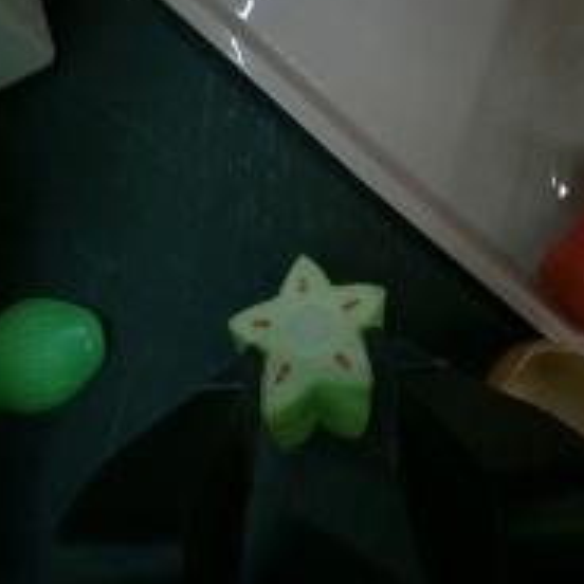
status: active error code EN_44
In the actual world, the table @ (153, 223) is how far from point (414, 131)? No need to be exact.
Just about 10 centimeters.
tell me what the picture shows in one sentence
a dark gripper has its jaws around a pale green star-shaped toy fruit slice, with a bright green rounded object to the left and a white tray at the upper right on a dark surface.
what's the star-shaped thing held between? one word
jaws
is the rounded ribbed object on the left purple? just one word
green
Point (4, 207) to point (49, 160), how far? No need to be exact.
~2 centimeters
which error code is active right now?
EN_44
What distance separates point (563, 80) from point (74, 214)? No need to be exact.
approx 18 centimeters
What's the distance to point (157, 566) from the camera position? No need to be exact.
Point (157, 566) sits about 7 centimeters away.
